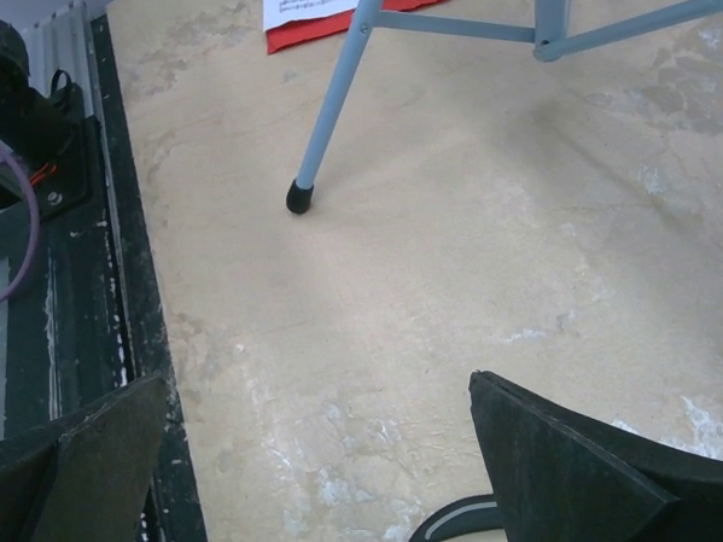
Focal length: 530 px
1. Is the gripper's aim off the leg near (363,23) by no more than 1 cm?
No
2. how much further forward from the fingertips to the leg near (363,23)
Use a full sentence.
Along the gripper's pointing direction, the leg near (363,23) lies ahead of the fingertips by 23.9 cm.
